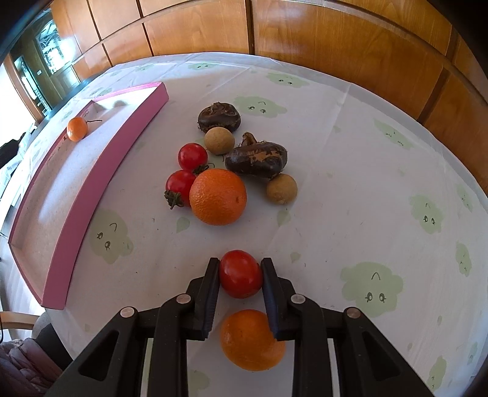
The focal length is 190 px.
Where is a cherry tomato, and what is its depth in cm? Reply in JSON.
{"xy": [239, 272], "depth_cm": 10.3}
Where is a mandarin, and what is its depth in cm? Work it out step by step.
Pixel: (217, 193)
Edge pixels: (189, 196), (246, 196)
Size in the image = 246 - 189 = 57 px
Physical size: about 3.8 cm
Distance = focal length * physical size / size in the image = 190 * 3.8 / 57 = 12.7 cm
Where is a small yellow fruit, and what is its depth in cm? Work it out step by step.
Pixel: (282, 189)
Edge pixels: (266, 189), (297, 189)
Size in the image = 297 - 266 = 31 px
Physical size: about 2.3 cm
Distance = focal length * physical size / size in the image = 190 * 2.3 / 31 = 14.1 cm
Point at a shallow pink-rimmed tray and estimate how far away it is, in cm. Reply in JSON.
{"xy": [119, 111], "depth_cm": 22.5}
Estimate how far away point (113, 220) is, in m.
0.15
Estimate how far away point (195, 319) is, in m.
0.07
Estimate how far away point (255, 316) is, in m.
0.09
